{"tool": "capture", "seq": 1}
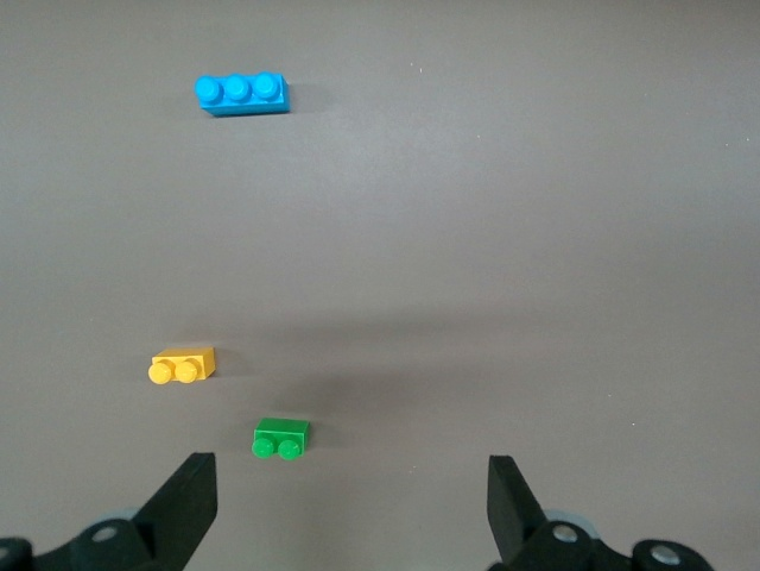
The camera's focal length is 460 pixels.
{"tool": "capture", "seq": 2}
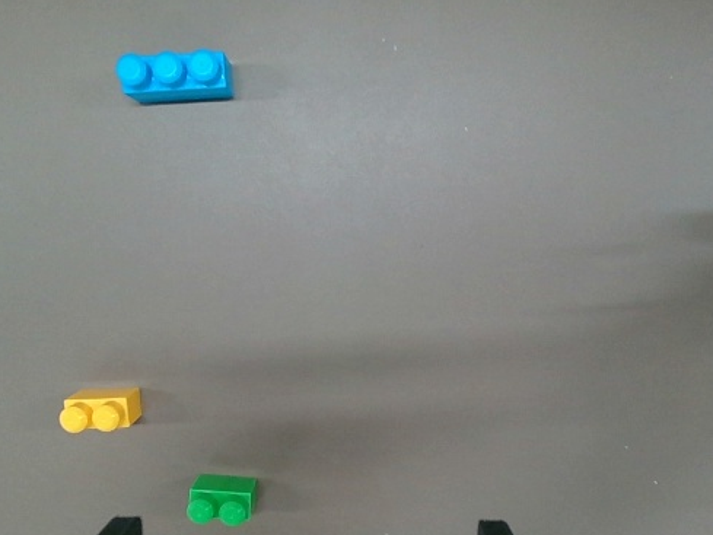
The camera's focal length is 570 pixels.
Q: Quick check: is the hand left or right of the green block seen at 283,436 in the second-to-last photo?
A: Right
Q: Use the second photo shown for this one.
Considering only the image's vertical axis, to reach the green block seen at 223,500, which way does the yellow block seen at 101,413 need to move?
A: Down
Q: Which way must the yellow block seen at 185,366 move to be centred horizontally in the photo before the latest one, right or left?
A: Right
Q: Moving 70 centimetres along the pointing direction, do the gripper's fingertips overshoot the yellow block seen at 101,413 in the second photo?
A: Yep
